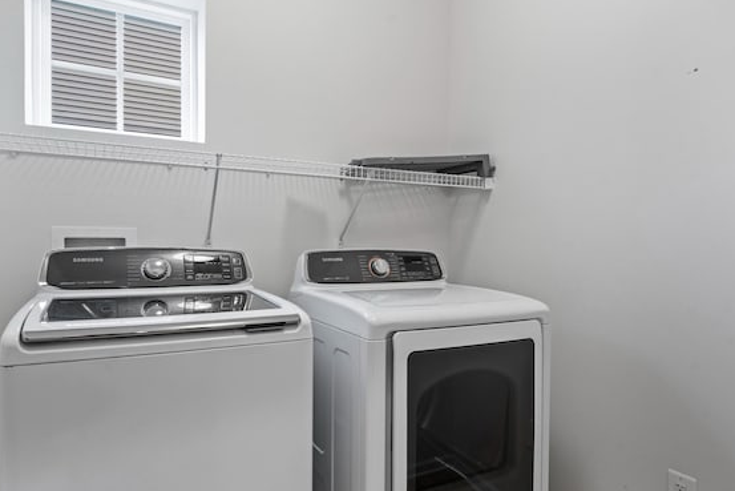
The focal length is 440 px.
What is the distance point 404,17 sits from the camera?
2.22 meters

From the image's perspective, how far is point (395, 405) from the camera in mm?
1165

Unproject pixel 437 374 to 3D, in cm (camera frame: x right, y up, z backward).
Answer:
(20, -37, -125)

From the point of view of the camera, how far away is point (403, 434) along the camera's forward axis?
1.18 meters

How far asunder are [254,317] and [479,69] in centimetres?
170

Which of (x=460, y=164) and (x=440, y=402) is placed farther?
(x=460, y=164)

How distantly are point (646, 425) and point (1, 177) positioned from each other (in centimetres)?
229

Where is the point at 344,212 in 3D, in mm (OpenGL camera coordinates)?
(-106, 155, -2052)

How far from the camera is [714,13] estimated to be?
4.25ft

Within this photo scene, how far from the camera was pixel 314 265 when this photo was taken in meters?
1.68

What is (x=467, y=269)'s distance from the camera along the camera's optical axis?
7.25 feet

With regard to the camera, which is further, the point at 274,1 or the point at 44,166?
the point at 274,1

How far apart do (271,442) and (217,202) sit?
1038mm

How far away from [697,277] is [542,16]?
3.93ft

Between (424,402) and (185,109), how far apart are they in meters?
1.55

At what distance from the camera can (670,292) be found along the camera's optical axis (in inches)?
54.6

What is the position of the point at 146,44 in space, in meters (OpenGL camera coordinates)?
(-0.92, 0.84, -1.85)

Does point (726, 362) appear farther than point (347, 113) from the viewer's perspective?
No

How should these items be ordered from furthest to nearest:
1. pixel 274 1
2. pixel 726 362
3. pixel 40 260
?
1. pixel 274 1
2. pixel 40 260
3. pixel 726 362

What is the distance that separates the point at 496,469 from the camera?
1372mm

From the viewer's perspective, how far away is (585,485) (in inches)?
63.8

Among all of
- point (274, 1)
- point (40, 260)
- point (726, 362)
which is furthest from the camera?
point (274, 1)

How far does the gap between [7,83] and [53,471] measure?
130 centimetres
